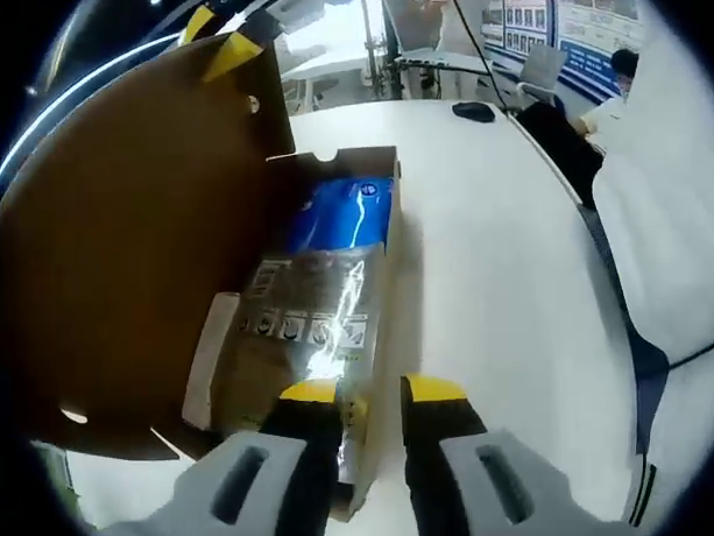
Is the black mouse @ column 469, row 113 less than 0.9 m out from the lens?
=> yes
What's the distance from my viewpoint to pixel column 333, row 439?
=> 6 cm
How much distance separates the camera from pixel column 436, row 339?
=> 20 cm
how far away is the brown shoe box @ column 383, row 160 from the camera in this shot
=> 23 cm
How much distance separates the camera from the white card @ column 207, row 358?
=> 16 cm
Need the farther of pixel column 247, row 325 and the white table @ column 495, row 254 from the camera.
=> the white table @ column 495, row 254
